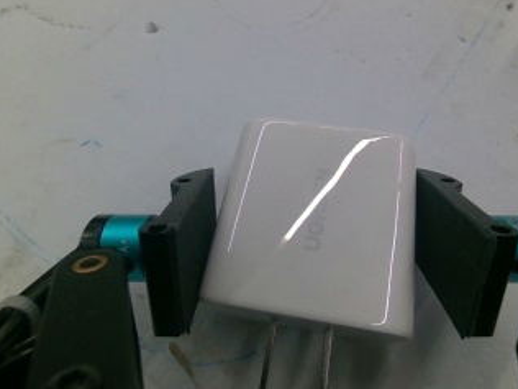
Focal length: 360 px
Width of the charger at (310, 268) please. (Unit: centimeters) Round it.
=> Somewhere near 4 centimeters.
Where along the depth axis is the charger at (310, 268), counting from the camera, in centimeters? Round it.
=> Its depth is about 7 centimeters.
